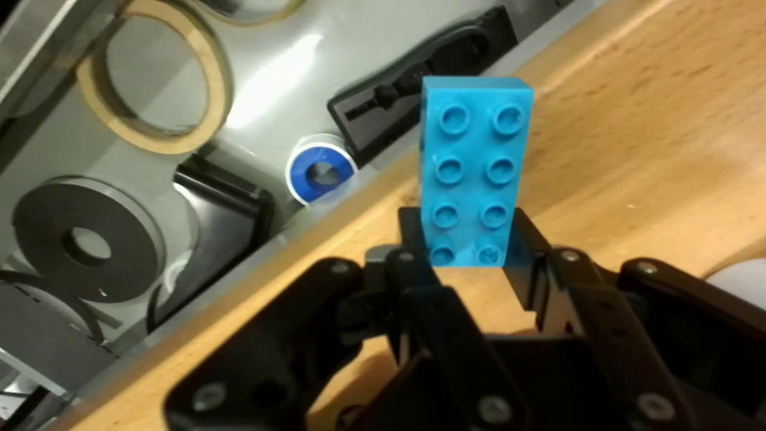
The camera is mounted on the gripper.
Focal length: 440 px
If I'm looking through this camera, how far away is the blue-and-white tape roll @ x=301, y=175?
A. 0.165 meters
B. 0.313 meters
B.
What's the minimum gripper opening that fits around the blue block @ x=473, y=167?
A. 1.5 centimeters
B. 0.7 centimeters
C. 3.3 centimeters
C.
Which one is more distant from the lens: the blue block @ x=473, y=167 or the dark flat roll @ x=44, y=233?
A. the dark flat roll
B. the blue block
A.
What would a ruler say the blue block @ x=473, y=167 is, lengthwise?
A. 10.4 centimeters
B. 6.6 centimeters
B.
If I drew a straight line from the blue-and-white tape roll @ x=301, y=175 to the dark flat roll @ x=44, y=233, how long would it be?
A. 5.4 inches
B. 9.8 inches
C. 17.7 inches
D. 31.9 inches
B.
